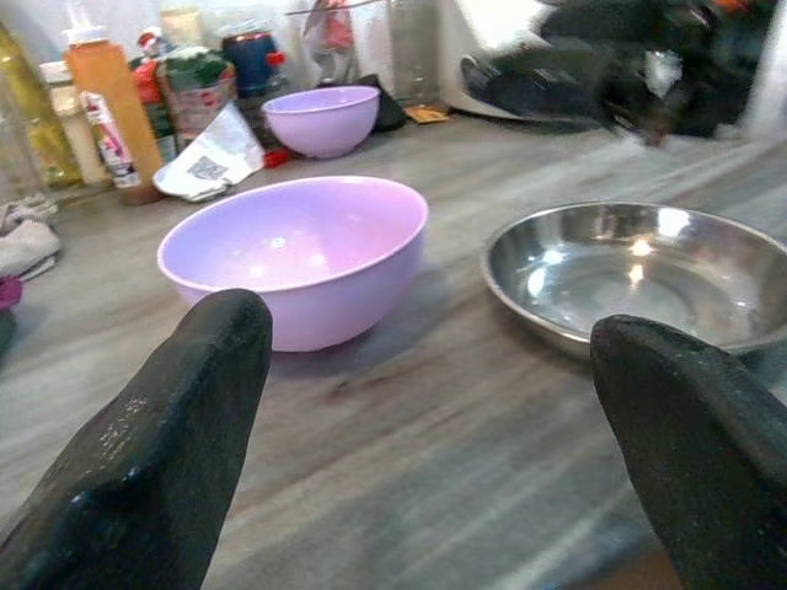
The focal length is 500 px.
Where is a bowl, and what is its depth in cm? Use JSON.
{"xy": [326, 246], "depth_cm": 32.9}
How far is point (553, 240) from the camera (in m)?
0.304
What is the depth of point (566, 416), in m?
0.215
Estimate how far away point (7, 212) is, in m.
0.425
